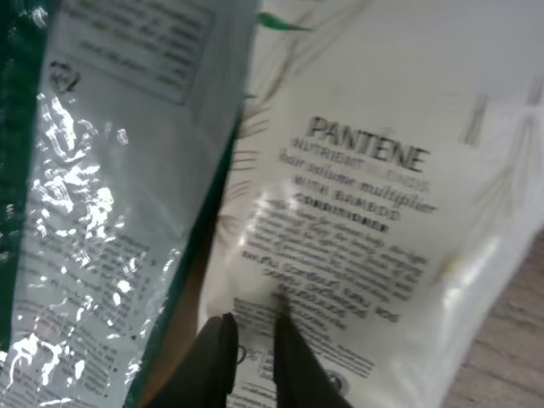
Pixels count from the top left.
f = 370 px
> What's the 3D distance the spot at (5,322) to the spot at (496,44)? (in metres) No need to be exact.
I get 0.17 metres.
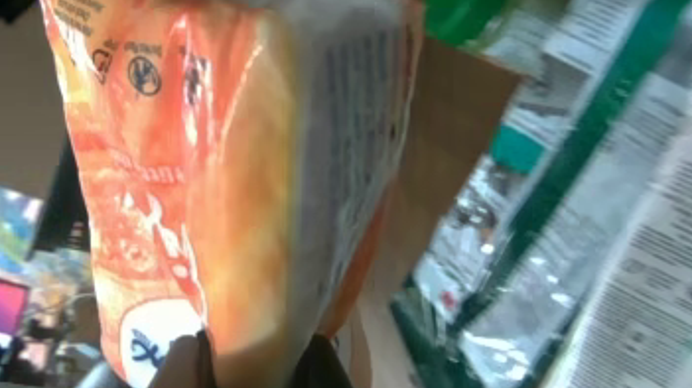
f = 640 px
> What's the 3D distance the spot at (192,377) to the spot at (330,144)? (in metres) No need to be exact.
I get 0.03 metres.
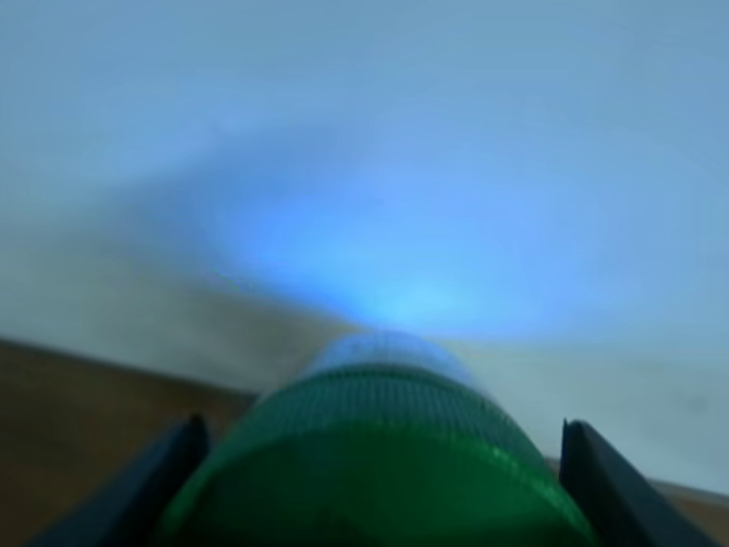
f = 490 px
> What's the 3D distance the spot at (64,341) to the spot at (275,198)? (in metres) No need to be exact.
I get 0.25 metres.
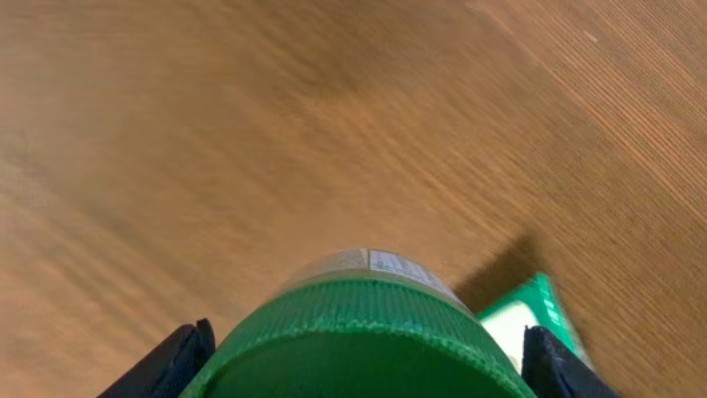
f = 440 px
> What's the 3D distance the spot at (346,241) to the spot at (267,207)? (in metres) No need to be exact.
I get 0.05 metres.
